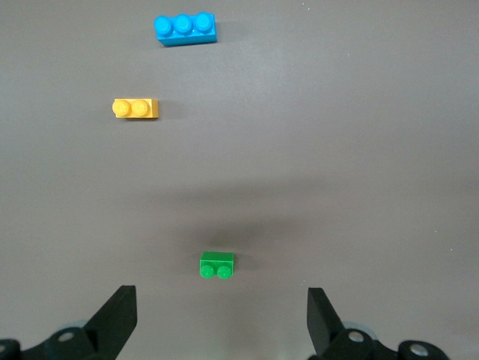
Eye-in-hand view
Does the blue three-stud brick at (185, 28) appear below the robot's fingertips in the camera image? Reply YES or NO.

NO

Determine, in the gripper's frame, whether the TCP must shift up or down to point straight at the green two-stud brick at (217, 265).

down

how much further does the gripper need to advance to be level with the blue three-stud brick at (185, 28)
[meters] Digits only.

0.303

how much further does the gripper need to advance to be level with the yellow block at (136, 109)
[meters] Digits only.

0.324

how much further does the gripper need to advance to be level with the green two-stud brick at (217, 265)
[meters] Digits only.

0.365

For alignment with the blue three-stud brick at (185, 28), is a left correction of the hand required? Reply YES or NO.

YES

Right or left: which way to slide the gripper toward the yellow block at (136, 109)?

left

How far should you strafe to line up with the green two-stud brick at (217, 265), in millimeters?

left by 36

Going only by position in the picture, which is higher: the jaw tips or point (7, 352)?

the jaw tips

